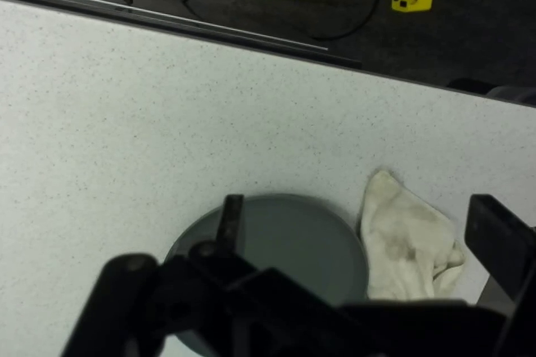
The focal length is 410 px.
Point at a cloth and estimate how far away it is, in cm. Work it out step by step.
Location: (415, 256)
Opposite edges: (361, 238), (453, 230)
Size in the image = sqrt((453 - 361)^2 + (238 - 230)^2) = 92 px
Physical size: about 11.3 cm
Distance from the camera = focal length * physical size / size in the image = 410 * 11.3 / 92 = 50.4 cm
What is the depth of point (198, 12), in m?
1.21
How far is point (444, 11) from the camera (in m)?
1.31
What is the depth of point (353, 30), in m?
1.29
